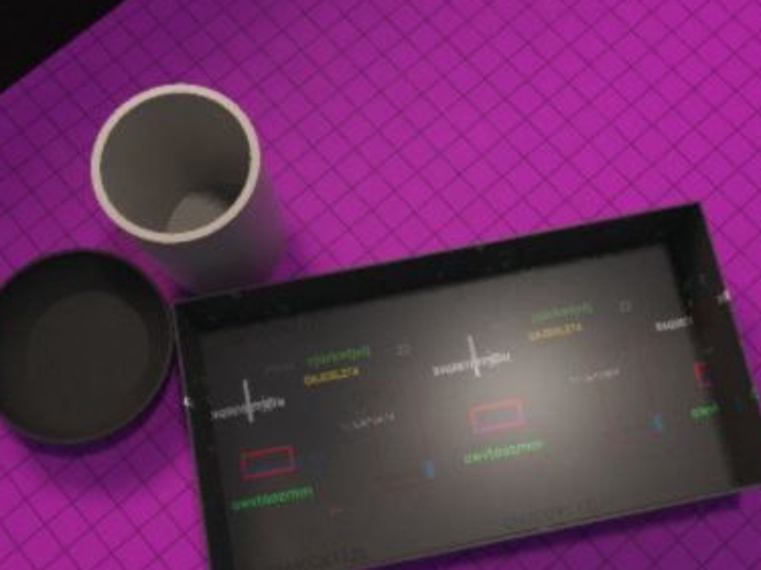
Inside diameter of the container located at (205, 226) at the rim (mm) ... 80 millimeters
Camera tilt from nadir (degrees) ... 15°
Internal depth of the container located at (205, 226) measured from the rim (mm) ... 132 millimeters
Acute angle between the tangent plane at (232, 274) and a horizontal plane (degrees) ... 89°
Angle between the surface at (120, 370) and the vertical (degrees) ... 90°
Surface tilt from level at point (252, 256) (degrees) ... 89°
